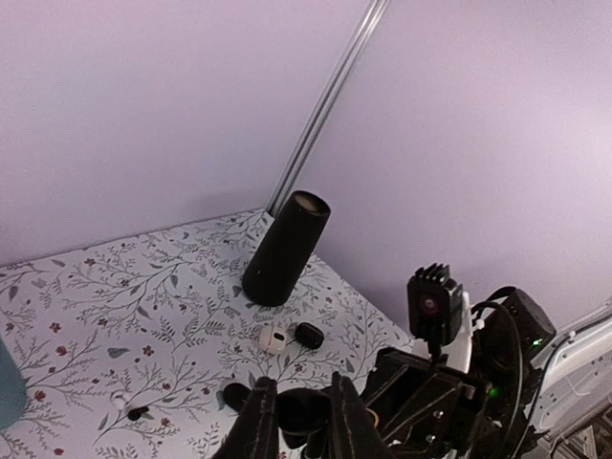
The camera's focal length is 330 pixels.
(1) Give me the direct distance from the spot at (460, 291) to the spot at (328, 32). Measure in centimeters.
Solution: approximately 63.0 cm
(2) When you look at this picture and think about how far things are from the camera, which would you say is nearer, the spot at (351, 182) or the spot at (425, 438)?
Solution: the spot at (425, 438)
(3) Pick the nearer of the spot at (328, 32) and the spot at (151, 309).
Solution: the spot at (151, 309)
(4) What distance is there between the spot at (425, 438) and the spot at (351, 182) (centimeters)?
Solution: approximately 65.8 cm
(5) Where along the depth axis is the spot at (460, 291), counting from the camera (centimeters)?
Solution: approximately 19.6 cm
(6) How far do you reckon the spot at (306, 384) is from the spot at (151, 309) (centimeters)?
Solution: approximately 27.5 cm
